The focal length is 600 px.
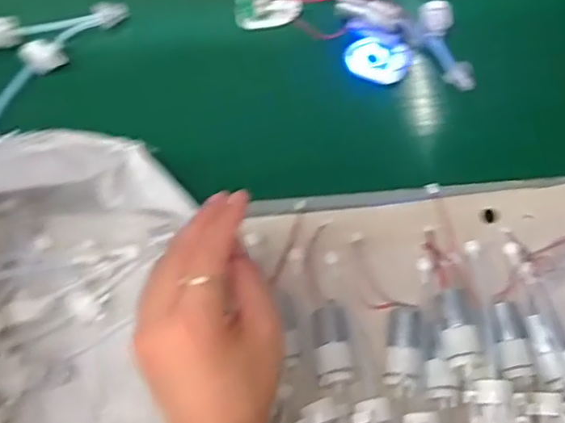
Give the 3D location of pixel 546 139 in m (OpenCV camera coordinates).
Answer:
(0.543, -0.149, 1.151)

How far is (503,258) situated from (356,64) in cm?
24.0

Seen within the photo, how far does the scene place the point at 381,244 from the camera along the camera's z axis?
0.49 meters

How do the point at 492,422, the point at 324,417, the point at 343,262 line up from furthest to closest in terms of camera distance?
the point at 343,262, the point at 324,417, the point at 492,422

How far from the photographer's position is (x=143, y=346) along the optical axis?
37.3 cm

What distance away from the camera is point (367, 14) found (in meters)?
0.59

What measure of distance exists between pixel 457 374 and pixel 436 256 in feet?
0.32

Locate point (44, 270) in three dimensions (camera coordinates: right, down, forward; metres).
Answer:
(-0.184, 0.046, 0.540)

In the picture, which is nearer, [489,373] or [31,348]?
[489,373]

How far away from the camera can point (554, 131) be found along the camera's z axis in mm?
1154

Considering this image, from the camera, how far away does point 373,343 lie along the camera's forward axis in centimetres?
46.4

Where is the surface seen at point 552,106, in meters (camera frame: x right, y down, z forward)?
(0.551, -0.214, 1.136)

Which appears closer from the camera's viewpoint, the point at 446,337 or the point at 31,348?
the point at 446,337

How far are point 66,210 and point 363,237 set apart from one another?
24.9 cm

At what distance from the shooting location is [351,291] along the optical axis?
481 millimetres

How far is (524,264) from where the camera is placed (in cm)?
45.3

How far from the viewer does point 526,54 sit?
1.05m

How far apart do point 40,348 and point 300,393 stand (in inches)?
8.00

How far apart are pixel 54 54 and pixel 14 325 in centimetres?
26.4

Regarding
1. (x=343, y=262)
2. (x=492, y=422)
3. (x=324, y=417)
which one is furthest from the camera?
(x=343, y=262)

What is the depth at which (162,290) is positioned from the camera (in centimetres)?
36.5

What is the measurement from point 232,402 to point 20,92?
40.0 centimetres

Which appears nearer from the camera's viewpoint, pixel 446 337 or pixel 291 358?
pixel 446 337
